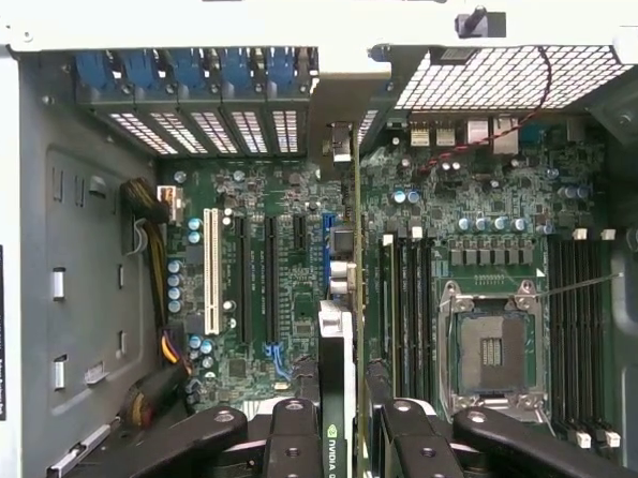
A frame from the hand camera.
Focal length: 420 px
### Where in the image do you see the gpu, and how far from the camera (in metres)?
(x=338, y=339), 0.133 m

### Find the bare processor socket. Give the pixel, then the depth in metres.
(x=491, y=349), 0.300 m

